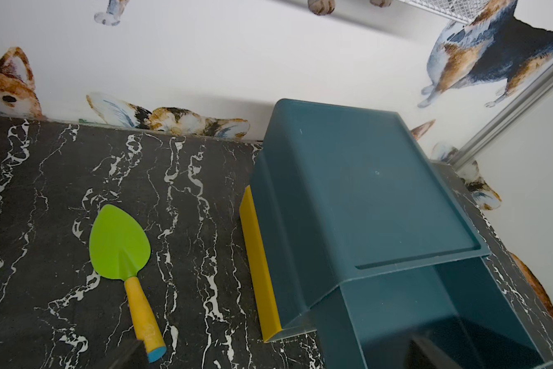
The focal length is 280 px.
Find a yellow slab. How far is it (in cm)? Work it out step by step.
Location: (255, 250)
Endpoints: (244, 193), (273, 336)
Apparent size = √((273 - 244)² + (336 - 193)²) = 146 px
Physical size ≈ 19.5 cm
Depth = focal length × physical size / apparent size = 280 × 19.5 / 146 = 37.4 cm
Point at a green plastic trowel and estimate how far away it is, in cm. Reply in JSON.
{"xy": [118, 238], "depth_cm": 38.5}
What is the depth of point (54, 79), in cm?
44.3
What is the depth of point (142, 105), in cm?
50.8
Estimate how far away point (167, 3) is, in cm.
39.6
